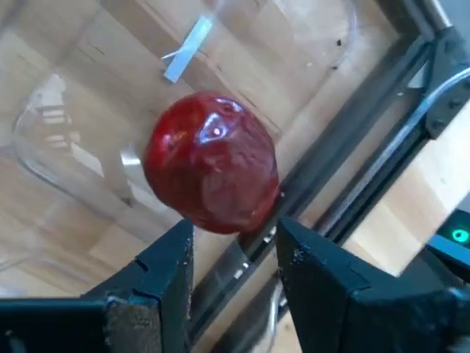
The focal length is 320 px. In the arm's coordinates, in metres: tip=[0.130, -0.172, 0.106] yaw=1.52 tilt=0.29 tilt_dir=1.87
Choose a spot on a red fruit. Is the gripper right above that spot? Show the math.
Red fruit: at (210, 161)
Spot straight below the gripper: (197, 188)
Error right in the image ≈ 0.006 m
Error up in the image ≈ 0.013 m
Image right, in the arm's axes = (cos(yaw), sin(yaw)) = (cos(1.52), sin(1.52)) = (0.051, 0.999)
Image up, in the arm's axes = (-sin(yaw), cos(yaw)) = (-0.999, 0.051)
Move = error right × image right + error up × image up = 0.006 × (0.051, 0.999) + 0.013 × (-0.999, 0.051) = (-0.013, 0.007) m
New position = tip + move = (0.130, -0.172) + (-0.013, 0.007) = (0.117, -0.165) m
Distance to move = √((-0.013)² + 0.007²) = 0.015 m
Lined up (within 0.02 m)? 0.015 < 0.02, so yes
